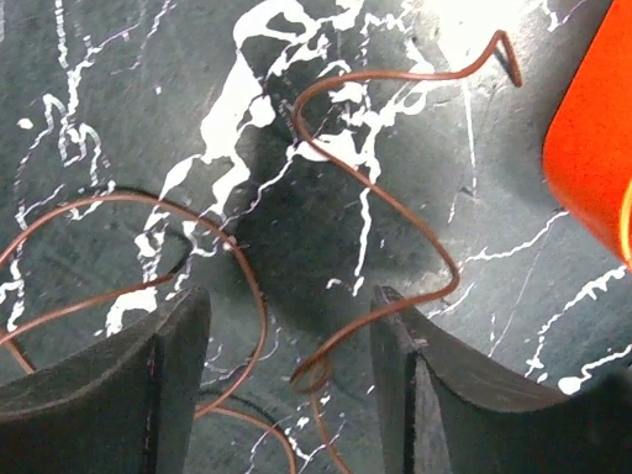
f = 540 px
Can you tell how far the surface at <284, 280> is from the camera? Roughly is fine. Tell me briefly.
The surface at <284, 280> sits 0.17 m from the camera.
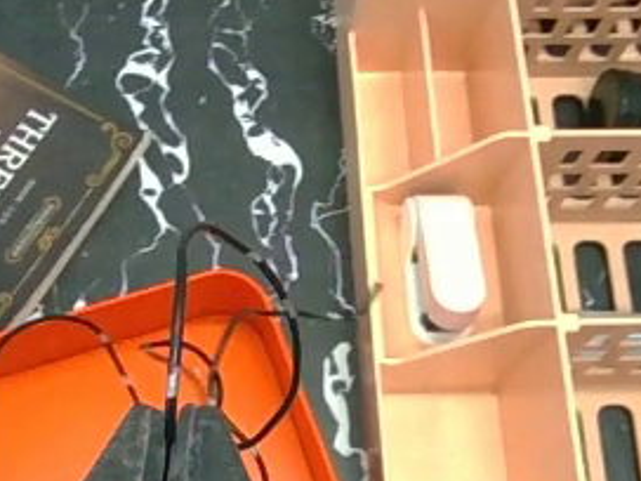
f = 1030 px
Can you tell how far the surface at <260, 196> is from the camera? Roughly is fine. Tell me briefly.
The surface at <260, 196> sits 0.50 m from the camera.
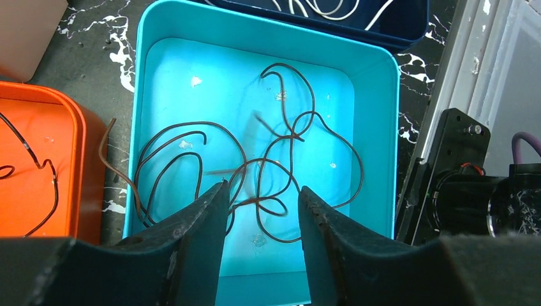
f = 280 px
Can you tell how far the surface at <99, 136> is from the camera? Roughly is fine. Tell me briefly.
The surface at <99, 136> sits 0.17 m from the camera.
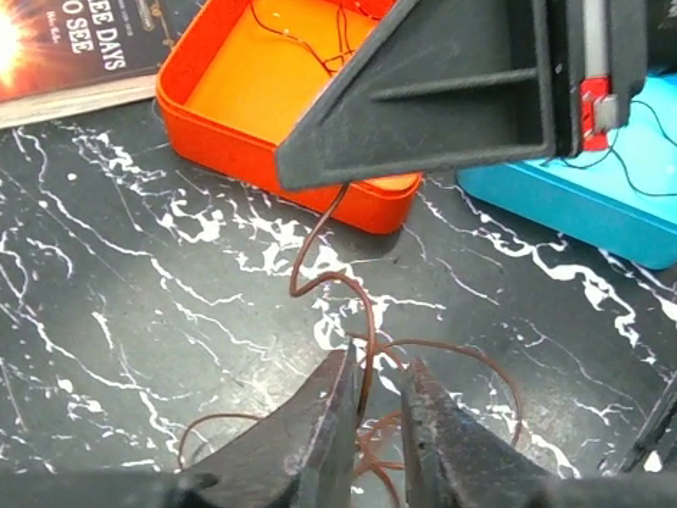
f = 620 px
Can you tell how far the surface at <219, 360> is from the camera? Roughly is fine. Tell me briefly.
The surface at <219, 360> sits 0.40 m from the camera.
